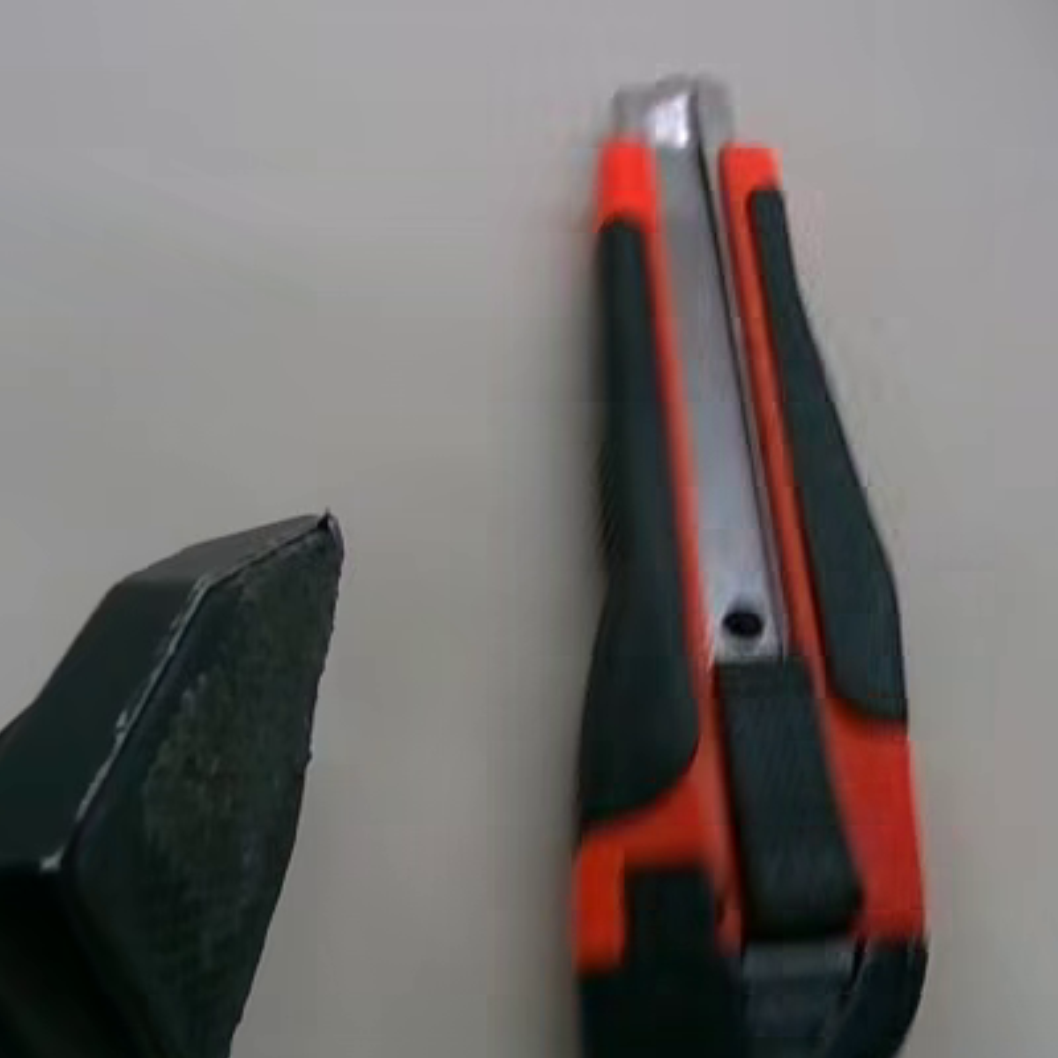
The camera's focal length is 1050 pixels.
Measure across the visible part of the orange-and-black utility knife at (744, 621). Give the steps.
True size: about 3.7 cm
Edges: (601, 621), (897, 621)
Apparent size = 897 - 601 = 296 px
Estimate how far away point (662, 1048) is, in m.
0.10
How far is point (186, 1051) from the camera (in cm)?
6.5
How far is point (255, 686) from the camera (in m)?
0.08
